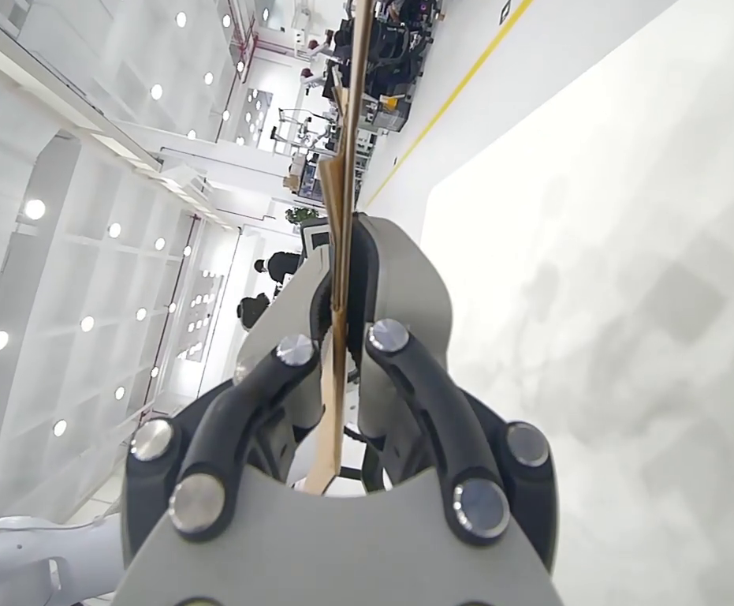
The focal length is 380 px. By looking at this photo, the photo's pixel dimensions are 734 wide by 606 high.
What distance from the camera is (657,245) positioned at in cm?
25.5

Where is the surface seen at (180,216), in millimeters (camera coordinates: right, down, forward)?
(-3997, -1823, 7610)

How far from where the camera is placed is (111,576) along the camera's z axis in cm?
50.0

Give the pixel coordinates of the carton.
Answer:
[360,41]

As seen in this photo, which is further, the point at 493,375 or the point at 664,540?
the point at 493,375

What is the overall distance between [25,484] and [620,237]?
724.5 centimetres

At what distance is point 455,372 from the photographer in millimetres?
550

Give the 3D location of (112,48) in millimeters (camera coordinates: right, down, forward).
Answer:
(-3454, -3376, 4301)

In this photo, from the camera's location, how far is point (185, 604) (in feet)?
0.18

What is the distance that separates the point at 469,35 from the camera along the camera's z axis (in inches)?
114.37

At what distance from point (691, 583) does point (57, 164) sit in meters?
6.32

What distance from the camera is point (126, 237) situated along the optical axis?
20.146ft

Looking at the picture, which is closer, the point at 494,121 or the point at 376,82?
the point at 494,121

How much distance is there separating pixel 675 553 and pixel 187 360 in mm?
8750

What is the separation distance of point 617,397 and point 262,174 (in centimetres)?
673.2

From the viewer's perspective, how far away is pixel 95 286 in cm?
562.0

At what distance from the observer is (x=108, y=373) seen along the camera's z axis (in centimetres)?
637.7

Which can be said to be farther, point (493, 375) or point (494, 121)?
point (494, 121)
